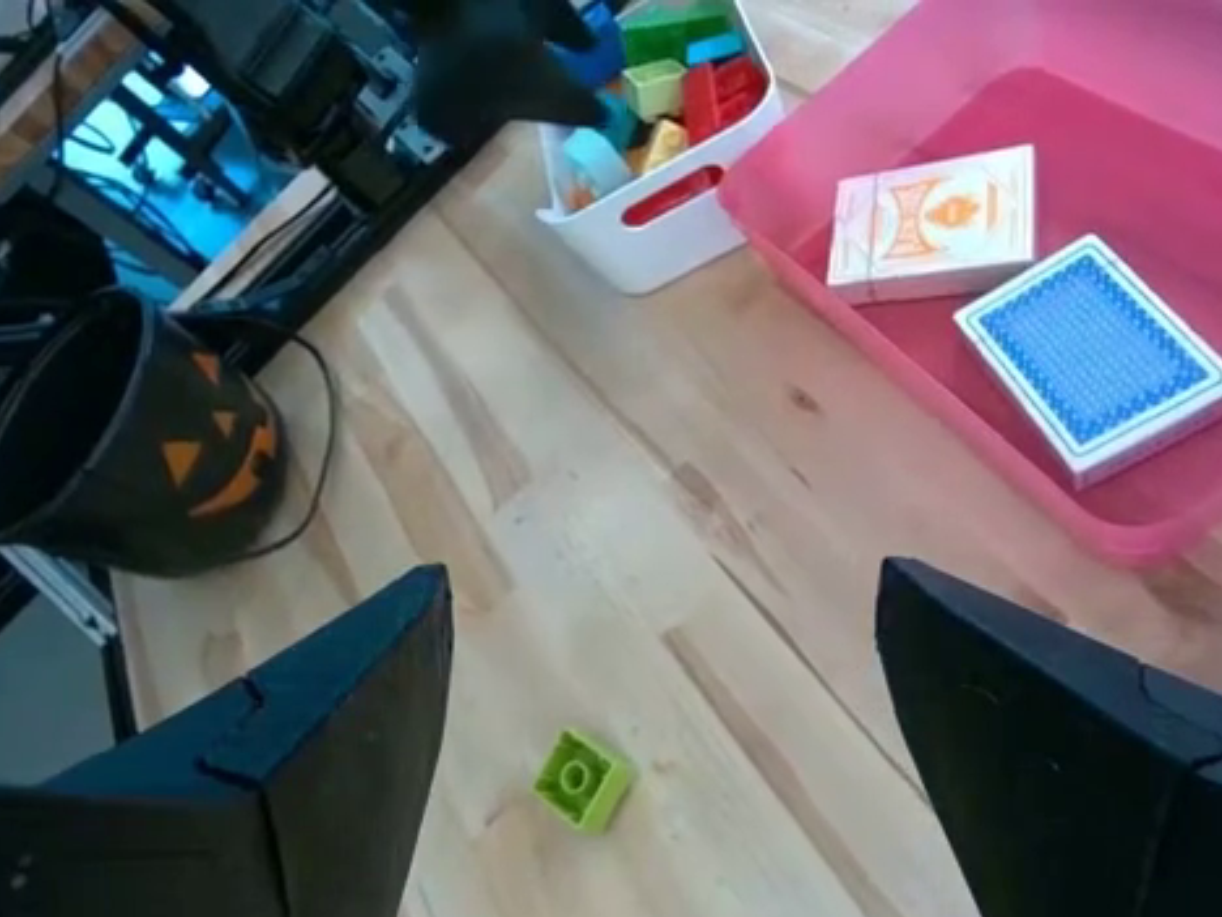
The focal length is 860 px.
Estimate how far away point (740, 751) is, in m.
0.360
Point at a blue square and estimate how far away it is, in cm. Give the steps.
Pixel: (1103, 361)
Edge pixels: (1032, 393), (1156, 307)
Size in the image = sqrt((1156 - 1032)^2 + (393 - 307)^2) = 151 px
Actual size ≈ 5.7 cm
Distance = focal length * actual size / size in the image = 860 * 5.7 / 151 = 32.5 cm
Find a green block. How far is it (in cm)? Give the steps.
Pixel: (586, 774)
Edge pixels: (545, 764), (620, 801)
Size in the image = sqrt((620 - 545)^2 + (801 - 764)^2) = 84 px
Actual size ≈ 3.7 cm
Distance = focal length * actual size / size in the image = 860 * 3.7 / 84 = 37.9 cm
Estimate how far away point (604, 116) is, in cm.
42.8
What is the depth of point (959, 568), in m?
0.349
